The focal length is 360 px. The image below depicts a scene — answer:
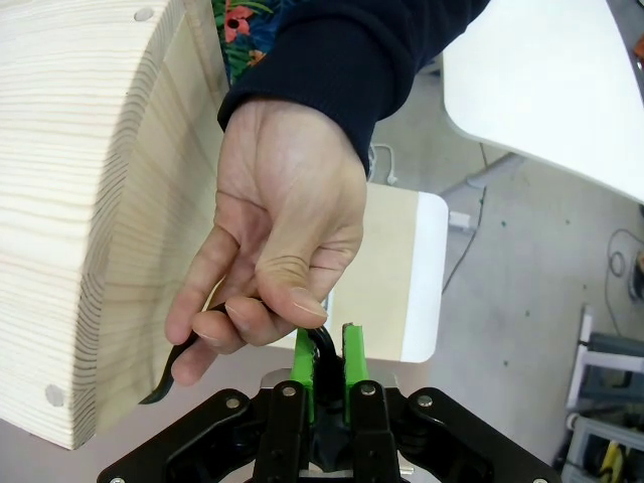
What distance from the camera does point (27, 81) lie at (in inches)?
3.95

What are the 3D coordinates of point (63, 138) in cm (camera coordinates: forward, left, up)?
(10.1, 9.1, 3.9)

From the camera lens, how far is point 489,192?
145.4cm

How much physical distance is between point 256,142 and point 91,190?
80 mm

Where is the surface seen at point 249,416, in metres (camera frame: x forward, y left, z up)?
(0.098, 0.022, -0.048)

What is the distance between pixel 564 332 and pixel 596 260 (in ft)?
1.41

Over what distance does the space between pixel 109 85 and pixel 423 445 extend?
158 millimetres

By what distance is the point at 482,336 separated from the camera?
136.7 centimetres

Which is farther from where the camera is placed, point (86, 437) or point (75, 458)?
point (75, 458)

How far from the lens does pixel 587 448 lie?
118.5cm

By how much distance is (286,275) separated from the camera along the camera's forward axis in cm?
14.8

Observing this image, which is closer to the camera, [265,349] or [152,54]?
[152,54]

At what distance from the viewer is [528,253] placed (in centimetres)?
144.0

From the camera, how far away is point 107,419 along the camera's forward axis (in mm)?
122

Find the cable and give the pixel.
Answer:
[322, 347]

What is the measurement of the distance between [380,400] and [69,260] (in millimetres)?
106

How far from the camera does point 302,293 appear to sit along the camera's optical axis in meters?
0.14

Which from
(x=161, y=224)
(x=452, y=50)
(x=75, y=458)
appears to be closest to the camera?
(x=161, y=224)
